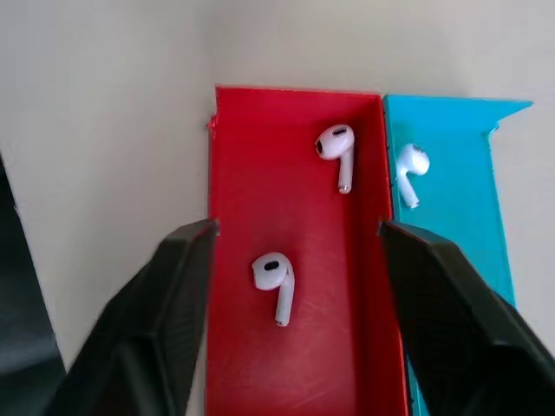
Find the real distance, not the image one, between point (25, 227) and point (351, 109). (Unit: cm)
Best guess: 16.6cm.
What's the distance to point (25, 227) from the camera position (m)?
Roughly 0.155m from the viewpoint.
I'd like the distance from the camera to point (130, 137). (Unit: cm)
Close to 17.4cm.
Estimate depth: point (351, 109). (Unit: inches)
Looks like 6.6in.
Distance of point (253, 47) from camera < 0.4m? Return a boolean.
true
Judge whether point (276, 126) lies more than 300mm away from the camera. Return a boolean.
false
